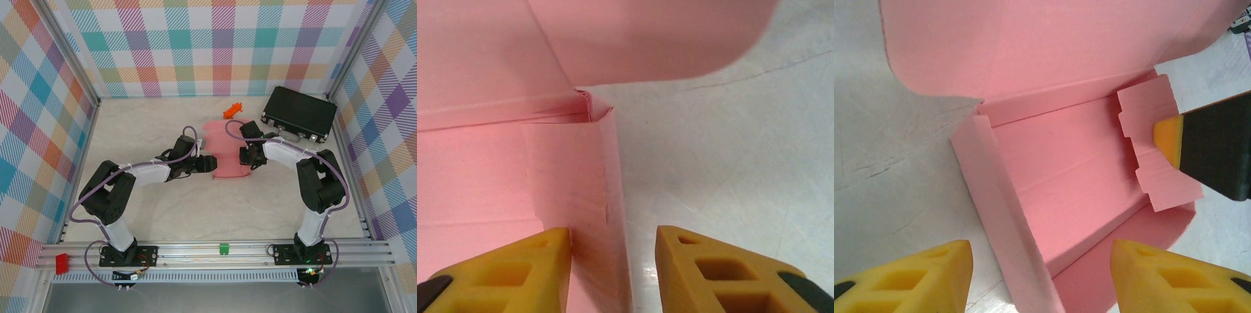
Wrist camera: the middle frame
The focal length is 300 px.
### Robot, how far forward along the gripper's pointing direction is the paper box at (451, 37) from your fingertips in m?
0.057 meters

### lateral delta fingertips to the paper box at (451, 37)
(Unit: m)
0.065 meters to the left

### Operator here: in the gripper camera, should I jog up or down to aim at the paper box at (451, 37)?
up

